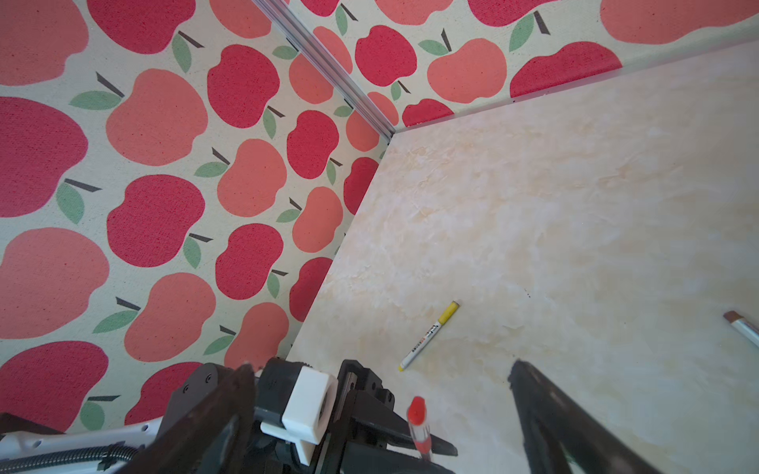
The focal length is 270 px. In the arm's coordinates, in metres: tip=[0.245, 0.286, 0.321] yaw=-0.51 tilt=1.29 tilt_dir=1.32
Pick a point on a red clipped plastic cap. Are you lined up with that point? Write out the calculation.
Red clipped plastic cap: at (417, 410)
Where the gripper would land, going straight down: (584, 439)
Error right in the picture ≈ -0.017 m
Error up in the picture ≈ -0.003 m
Picture right, in the arm's axes = (cos(yaw), sin(yaw)) = (cos(-0.51), sin(-0.51)) = (0.873, -0.488)
Picture up, in the arm's axes = (-sin(yaw), cos(yaw)) = (0.488, 0.873)
Move = error right × picture right + error up × picture up = -0.017 × (0.873, -0.488) + (-0.003) × (0.488, 0.873) = (-0.016, 0.006) m
New position = tip + move = (0.245, 0.286) + (-0.016, 0.006) = (0.229, 0.292) m
Length of the move = √((-0.016)² + 0.006²) = 0.017 m
Lined up (within 0.02 m)? 0.017 < 0.02, so yes
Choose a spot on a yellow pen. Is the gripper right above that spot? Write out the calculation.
Yellow pen: at (452, 308)
Where the gripper would land, going straight down: (584, 439)
Error right in the picture ≈ -0.111 m
Error up in the picture ≈ 0.164 m
Picture right, in the arm's axes = (cos(yaw), sin(yaw)) = (cos(-0.51), sin(-0.51)) = (0.873, -0.488)
Picture up, in the arm's axes = (-sin(yaw), cos(yaw)) = (0.488, 0.873)
Move = error right × picture right + error up × picture up = -0.111 × (0.873, -0.488) + 0.164 × (0.488, 0.873) = (-0.017, 0.197) m
New position = tip + move = (0.245, 0.286) + (-0.017, 0.197) = (0.228, 0.483) m
Length of the move = √((-0.017)² + 0.197²) = 0.198 m
Lined up (within 0.02 m)? 0.198 ≥ 0.02, so no
